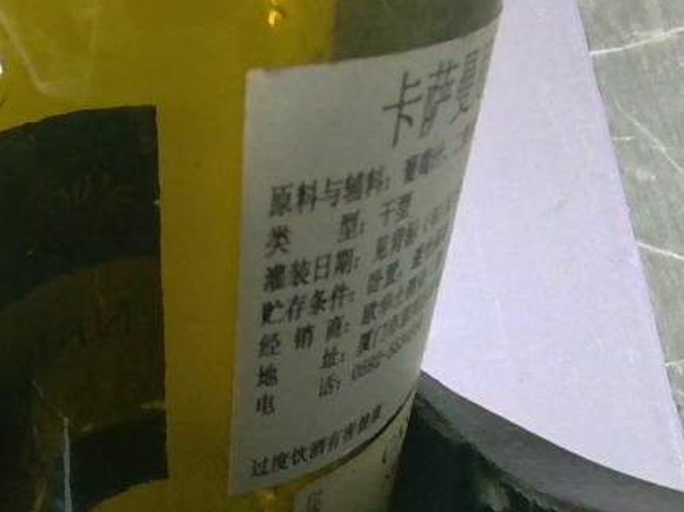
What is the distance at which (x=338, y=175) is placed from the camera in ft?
0.203

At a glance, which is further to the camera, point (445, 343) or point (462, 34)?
point (445, 343)

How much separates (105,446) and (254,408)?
0.61 inches

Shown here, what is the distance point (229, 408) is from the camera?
6.7 centimetres

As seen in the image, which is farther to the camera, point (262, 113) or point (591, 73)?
point (591, 73)

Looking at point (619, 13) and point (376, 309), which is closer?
point (376, 309)

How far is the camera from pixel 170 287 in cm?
5.9

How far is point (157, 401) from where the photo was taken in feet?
0.210

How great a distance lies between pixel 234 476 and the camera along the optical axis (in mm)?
71

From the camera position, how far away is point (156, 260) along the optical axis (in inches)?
2.29

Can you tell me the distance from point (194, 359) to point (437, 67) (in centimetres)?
3.5

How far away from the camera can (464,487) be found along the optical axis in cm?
9.4

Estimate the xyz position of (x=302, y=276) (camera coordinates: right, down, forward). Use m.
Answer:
(-0.004, 0.002, 0.065)

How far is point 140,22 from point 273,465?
46 mm

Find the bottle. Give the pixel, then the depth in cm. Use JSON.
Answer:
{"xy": [69, 43], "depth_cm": 5.0}

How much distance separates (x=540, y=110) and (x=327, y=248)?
54.3cm

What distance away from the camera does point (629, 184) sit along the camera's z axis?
22.00 inches

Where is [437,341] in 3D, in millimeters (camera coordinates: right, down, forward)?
(71, 67, 553)
